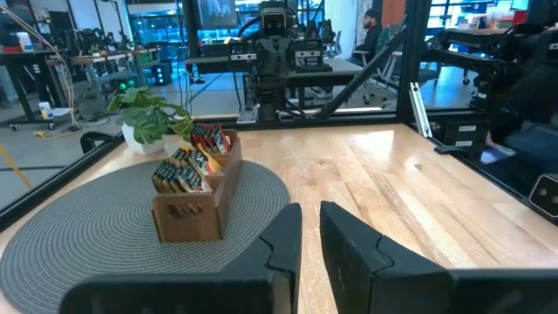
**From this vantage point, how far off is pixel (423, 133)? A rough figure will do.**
Roughly 26 in from the viewpoint.

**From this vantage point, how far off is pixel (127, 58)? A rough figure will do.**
Roughly 140 in from the viewpoint.

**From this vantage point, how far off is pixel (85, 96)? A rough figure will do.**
Roughly 146 in from the viewpoint.

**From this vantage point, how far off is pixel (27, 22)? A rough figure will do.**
Roughly 126 in from the viewpoint.

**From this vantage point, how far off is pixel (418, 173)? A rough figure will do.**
Roughly 20 in from the viewpoint.

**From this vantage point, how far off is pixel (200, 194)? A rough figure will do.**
Roughly 13 in from the viewpoint.

